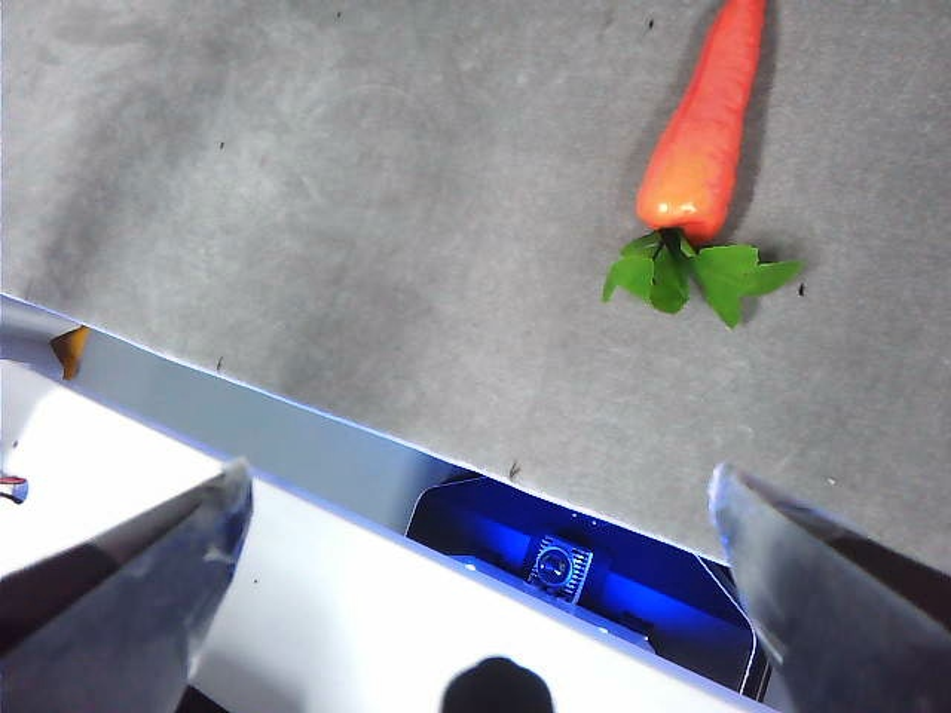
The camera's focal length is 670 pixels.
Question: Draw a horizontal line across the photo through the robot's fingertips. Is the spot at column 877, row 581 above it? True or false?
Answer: False.

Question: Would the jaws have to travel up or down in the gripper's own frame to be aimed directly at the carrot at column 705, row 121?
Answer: In the gripper's frame, the vertical direction toward the carrot at column 705, row 121 is up.

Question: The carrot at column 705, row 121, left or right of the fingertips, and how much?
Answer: Taken left-right from the claw, the carrot at column 705, row 121 is located 0.100 m to the right.

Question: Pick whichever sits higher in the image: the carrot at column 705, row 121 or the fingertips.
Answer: The carrot at column 705, row 121 is higher in the image.

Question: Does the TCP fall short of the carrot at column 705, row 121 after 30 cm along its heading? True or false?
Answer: False

